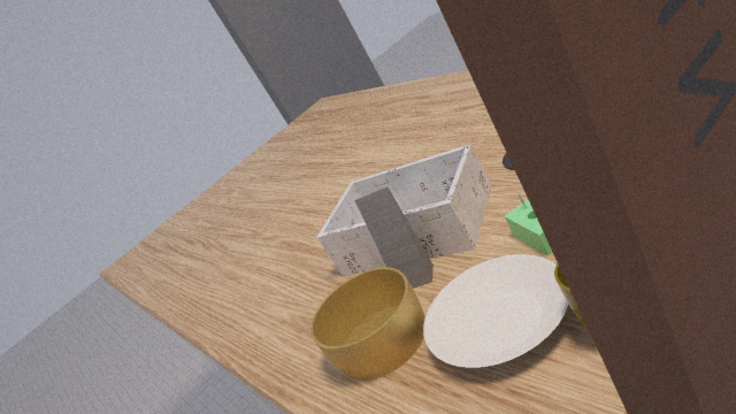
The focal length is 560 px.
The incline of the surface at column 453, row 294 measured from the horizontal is 35 degrees.
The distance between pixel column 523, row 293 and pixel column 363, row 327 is 219 mm.
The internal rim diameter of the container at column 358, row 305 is 127 mm.
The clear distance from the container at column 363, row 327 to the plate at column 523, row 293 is 8 mm.
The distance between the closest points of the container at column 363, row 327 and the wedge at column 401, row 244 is 24 mm.
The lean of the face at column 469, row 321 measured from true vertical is 89 degrees.
